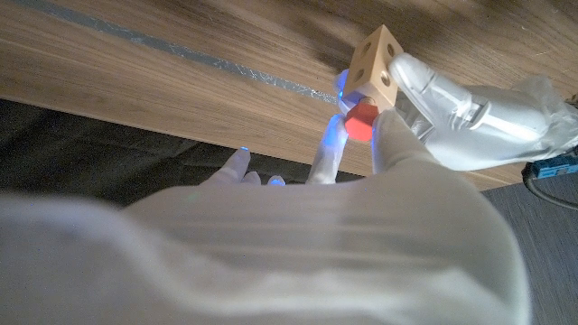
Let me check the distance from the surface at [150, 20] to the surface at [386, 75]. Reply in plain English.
Straight-line distance, the surface at [150, 20] to the surface at [386, 75]: 11.0 in.
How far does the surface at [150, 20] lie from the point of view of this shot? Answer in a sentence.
The surface at [150, 20] is at a depth of 9.6 in.
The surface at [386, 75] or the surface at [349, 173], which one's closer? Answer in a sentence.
Of the surface at [349, 173] and the surface at [386, 75], the camera is closer to the surface at [386, 75].
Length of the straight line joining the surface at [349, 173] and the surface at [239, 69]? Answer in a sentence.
The segment joining the surface at [349, 173] and the surface at [239, 69] has a length of 18.8 in.
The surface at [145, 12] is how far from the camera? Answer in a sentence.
By my estimate, the surface at [145, 12] is 9.3 in from the camera.
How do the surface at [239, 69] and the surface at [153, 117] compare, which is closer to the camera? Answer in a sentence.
The surface at [239, 69] and the surface at [153, 117] differ in depth, and the closer of them is the surface at [239, 69].
